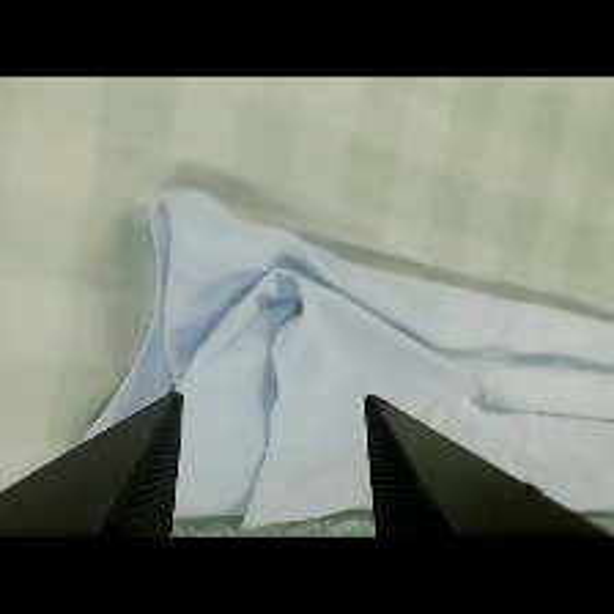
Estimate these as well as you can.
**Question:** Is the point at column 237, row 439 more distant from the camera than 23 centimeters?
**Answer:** Yes.

